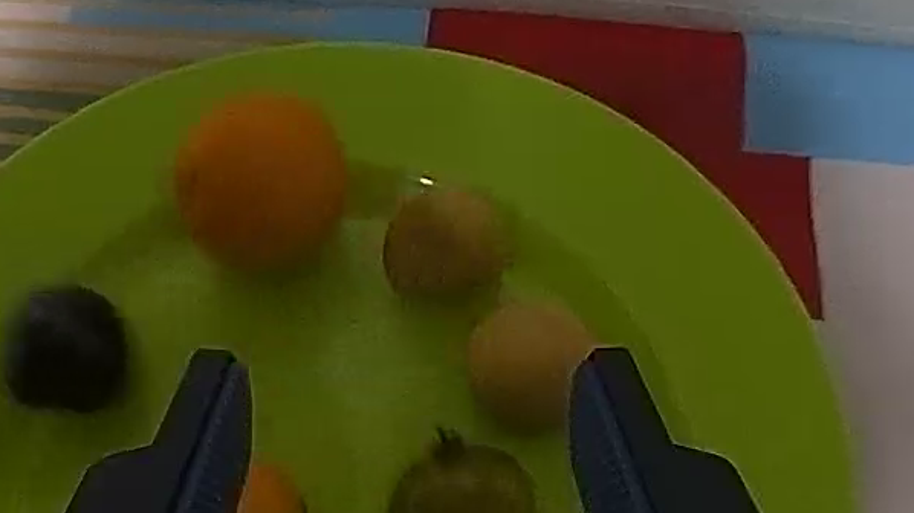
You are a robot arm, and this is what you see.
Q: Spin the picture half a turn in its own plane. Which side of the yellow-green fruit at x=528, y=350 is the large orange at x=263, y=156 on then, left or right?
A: right
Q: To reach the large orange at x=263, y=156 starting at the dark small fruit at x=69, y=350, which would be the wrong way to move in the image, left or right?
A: left
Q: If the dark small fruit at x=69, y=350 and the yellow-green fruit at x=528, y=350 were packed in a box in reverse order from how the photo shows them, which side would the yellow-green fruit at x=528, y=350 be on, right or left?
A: left
